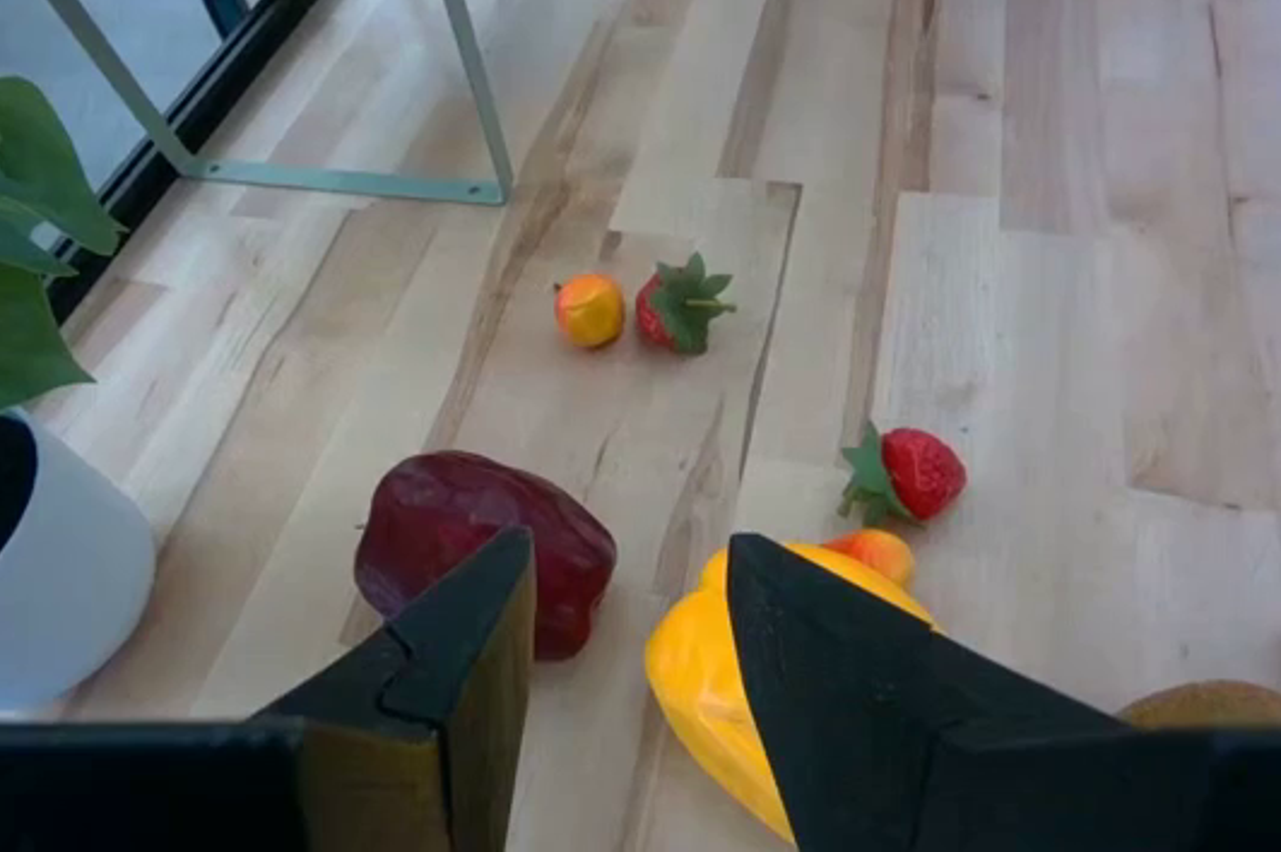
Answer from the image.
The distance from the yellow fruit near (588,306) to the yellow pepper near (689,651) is 16 centimetres.
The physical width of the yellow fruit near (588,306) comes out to 3 centimetres.
